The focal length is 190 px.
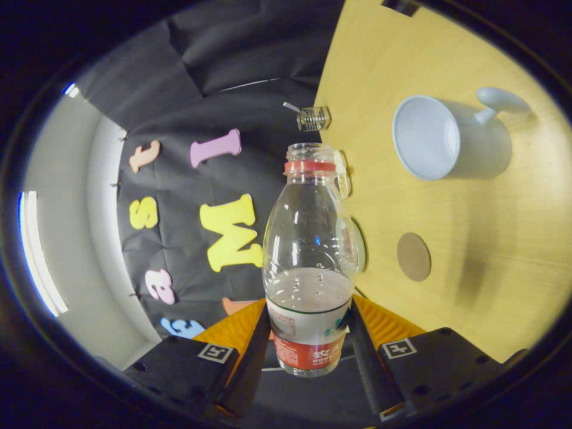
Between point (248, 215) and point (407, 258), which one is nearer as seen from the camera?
point (407, 258)

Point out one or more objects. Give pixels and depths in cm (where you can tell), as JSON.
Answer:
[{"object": "pale blue cup", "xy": [443, 140]}, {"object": "small clear stoppered jar", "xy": [314, 118]}, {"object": "clear plastic bottle", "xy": [309, 263]}, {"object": "round brown coaster", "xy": [413, 257], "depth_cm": 24.6}, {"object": "yellow wooden table", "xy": [509, 285]}]

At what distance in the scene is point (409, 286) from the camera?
0.860 feet

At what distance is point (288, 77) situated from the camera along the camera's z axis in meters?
0.71

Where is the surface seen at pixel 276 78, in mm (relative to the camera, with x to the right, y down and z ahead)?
(-72, -784, 721)

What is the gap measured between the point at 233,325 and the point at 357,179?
41.0 cm

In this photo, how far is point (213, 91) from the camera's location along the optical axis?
74.7 centimetres

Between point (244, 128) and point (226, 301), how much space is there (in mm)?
910

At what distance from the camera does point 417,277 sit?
0.24m

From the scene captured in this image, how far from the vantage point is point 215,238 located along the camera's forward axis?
2.679 feet

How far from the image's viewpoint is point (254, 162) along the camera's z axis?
0.80m

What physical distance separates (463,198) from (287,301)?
20.5 cm

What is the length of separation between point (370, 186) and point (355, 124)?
16.2 centimetres

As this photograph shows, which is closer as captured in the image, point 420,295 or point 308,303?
point 308,303

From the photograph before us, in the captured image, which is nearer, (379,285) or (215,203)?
(379,285)

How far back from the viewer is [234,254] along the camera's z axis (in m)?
0.80

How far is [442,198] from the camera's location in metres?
0.17

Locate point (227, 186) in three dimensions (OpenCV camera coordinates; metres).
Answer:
(-0.260, -0.143, 0.819)
